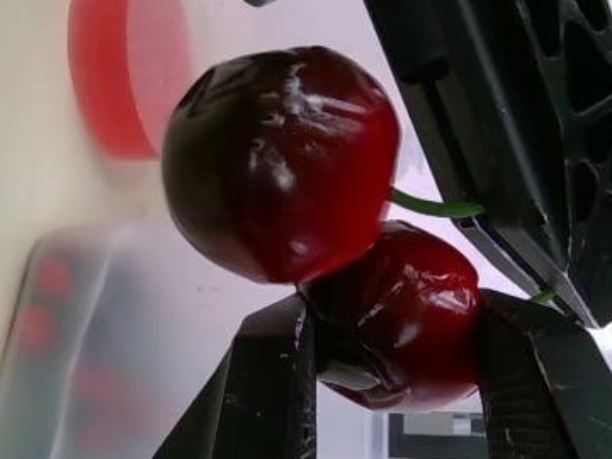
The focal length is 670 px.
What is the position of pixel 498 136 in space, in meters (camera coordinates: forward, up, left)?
(0.092, 0.013, -0.027)

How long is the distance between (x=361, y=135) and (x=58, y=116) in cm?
42.6

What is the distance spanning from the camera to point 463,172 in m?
0.101

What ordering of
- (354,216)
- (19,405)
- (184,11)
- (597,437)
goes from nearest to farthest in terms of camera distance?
(597,437) → (354,216) → (19,405) → (184,11)

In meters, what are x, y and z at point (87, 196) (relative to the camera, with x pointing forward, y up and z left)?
(0.503, 0.024, 0.162)

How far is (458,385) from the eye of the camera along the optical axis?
0.299ft

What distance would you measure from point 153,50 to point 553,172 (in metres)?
0.418

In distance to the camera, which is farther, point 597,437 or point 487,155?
point 487,155

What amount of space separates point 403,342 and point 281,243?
0.022m

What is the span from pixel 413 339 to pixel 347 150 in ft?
0.087

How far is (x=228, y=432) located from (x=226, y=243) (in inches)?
0.97

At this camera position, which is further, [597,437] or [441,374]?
[441,374]

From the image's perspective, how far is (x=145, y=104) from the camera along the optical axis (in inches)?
18.89

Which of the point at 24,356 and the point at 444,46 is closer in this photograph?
the point at 444,46

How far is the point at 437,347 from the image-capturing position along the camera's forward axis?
8.8cm

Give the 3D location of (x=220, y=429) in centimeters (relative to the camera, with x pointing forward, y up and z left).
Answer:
(6.5, -2.0, 0.8)

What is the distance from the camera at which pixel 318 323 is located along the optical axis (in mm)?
90

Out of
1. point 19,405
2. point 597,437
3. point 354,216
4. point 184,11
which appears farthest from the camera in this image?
point 184,11

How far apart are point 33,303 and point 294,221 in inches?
14.40

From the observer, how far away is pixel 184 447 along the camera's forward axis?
0.214ft

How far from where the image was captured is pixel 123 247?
1.364 feet

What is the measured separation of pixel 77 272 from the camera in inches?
16.17

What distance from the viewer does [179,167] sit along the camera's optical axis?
83mm
